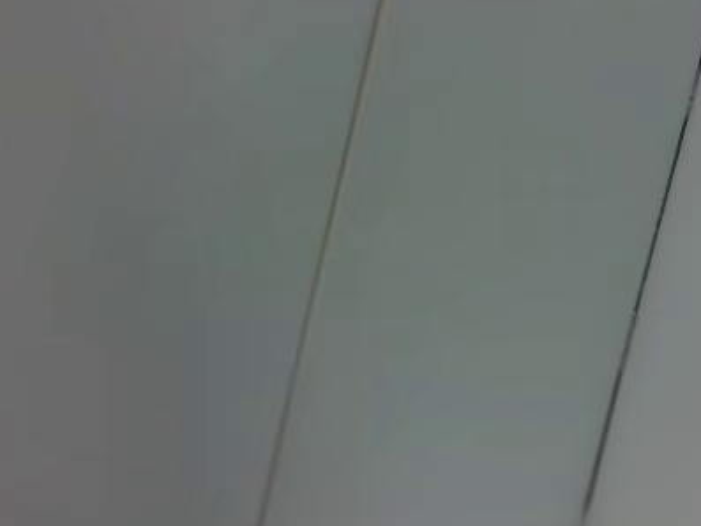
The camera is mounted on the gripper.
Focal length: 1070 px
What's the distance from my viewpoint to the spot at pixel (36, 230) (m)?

It's 0.37 meters away.

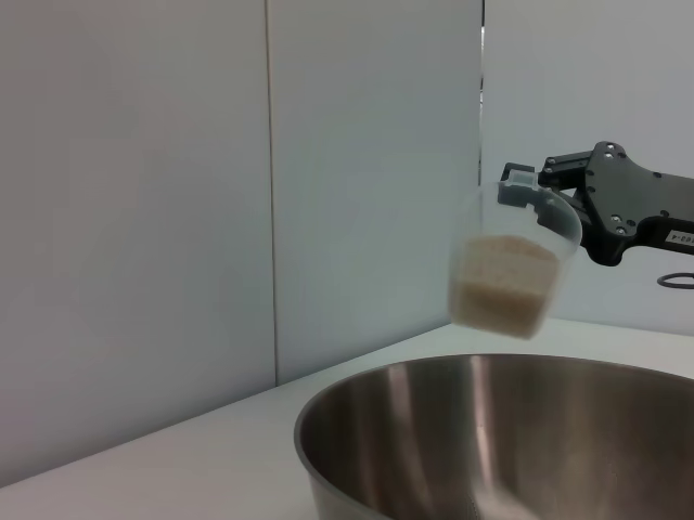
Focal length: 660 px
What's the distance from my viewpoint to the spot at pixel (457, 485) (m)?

It's 0.33 meters away.

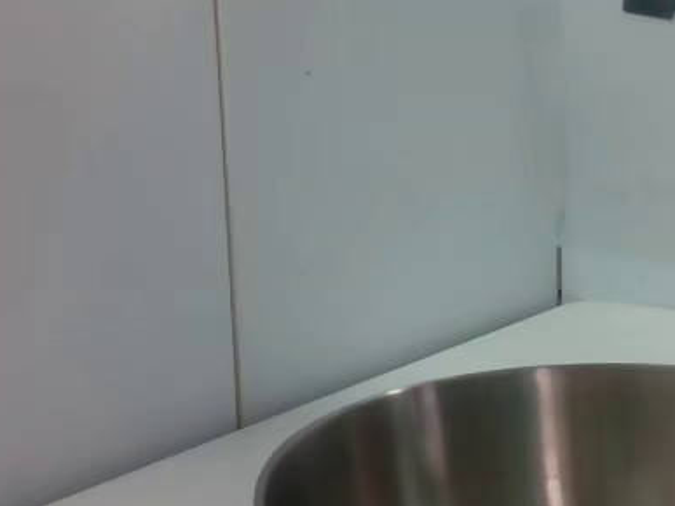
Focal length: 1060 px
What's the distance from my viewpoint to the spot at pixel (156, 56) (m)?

It's 0.58 meters away.

